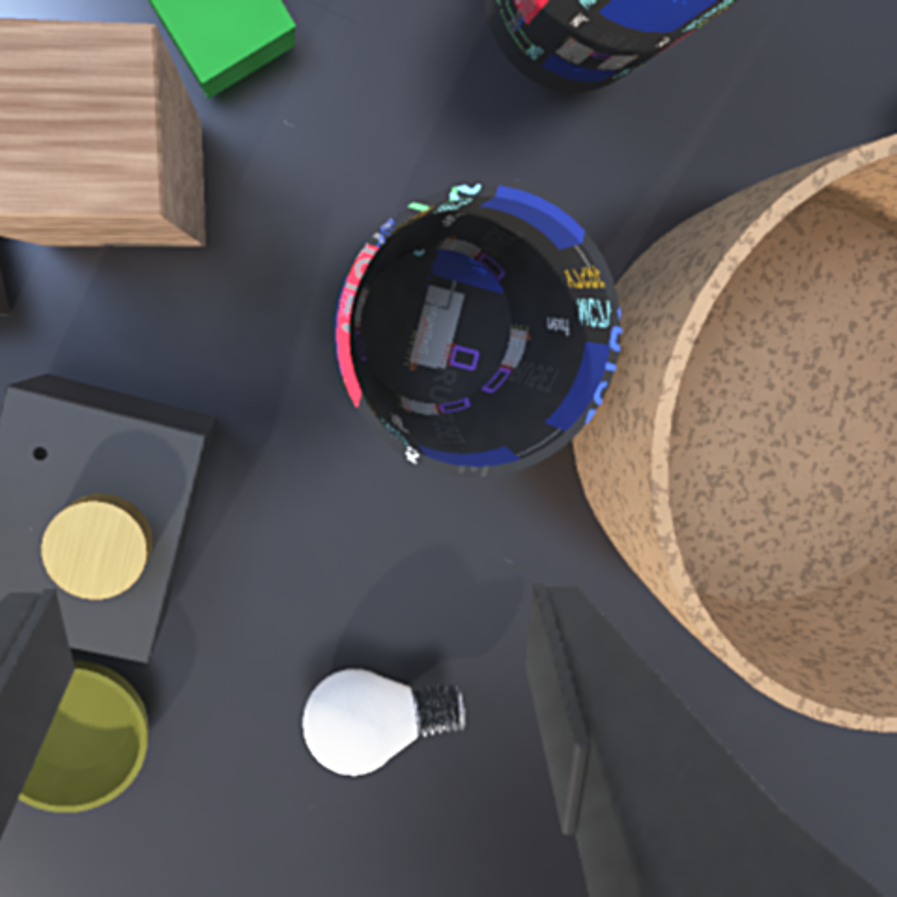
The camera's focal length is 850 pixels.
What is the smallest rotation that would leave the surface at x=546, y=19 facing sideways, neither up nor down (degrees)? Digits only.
0
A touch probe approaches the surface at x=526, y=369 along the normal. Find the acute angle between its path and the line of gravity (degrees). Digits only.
78
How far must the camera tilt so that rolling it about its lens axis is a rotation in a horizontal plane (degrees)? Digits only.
15
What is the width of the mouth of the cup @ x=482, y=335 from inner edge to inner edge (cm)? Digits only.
7.0
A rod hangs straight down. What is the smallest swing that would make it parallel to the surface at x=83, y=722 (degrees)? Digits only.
90
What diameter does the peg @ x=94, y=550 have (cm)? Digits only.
2.8
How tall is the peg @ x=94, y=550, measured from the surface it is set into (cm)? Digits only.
1.1
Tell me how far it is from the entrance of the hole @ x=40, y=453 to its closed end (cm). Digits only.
0.5
